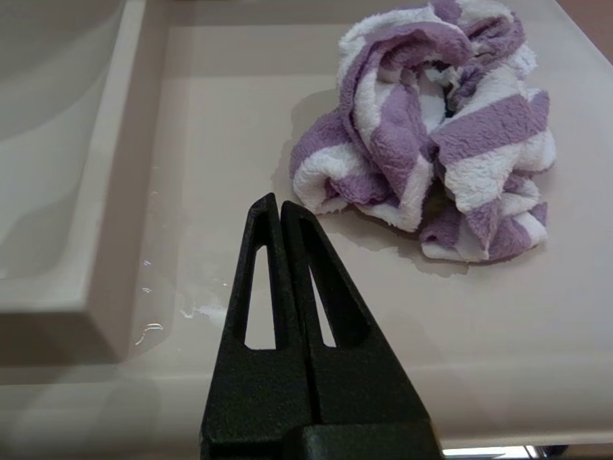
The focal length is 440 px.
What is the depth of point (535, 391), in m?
0.201
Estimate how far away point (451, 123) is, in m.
0.226
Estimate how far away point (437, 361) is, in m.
0.211
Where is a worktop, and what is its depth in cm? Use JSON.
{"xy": [595, 270], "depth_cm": 23.5}
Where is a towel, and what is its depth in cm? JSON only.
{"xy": [425, 140], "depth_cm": 23.1}
